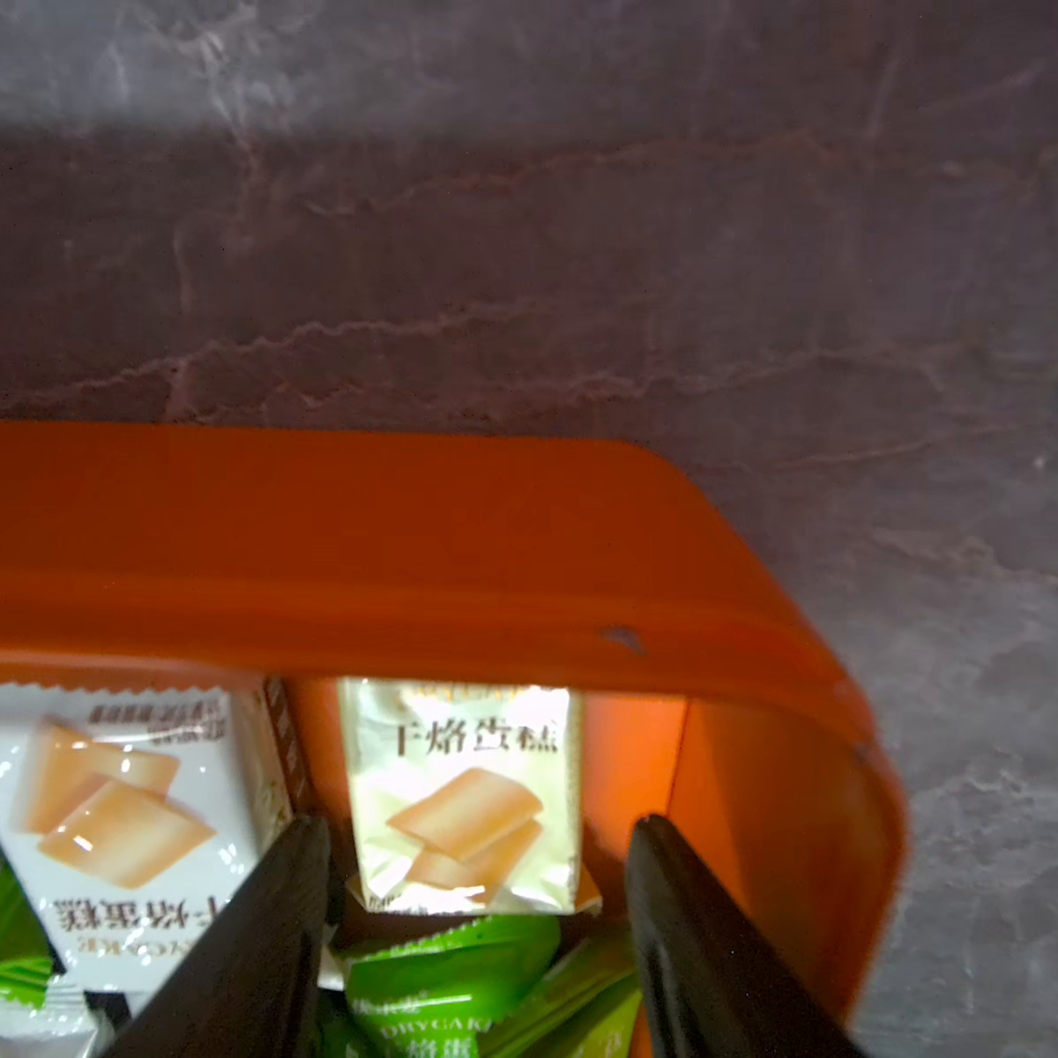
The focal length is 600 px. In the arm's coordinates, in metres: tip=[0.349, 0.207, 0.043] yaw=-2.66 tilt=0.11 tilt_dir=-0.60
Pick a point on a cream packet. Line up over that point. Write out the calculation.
Cream packet: at (465, 795)
Where the gripper would land: (477, 786)
Error right in the picture ≈ -0.002 m
Error up in the picture ≈ -0.002 m
Picture right, in the arm's axes = (cos(yaw), sin(yaw)) = (cos(-2.66), sin(-2.66)) = (-0.886, -0.463)
Picture up, in the arm's axes = (-sin(yaw), cos(yaw)) = (0.463, -0.886)
Move = error right * picture right + error up * picture up = -0.002 * (-0.886, -0.463) + (-0.002) * (0.463, -0.886) = (0.001, 0.003) m
Target = tip + move = (0.349, 0.207) + (0.001, 0.003) = (0.350, 0.210) m
Length of the move = sqrt(0.001^2 + 0.003^2) = 0.003 m
Lined up before moving (within 0.02 m)? 0.003 < 0.02, so yes
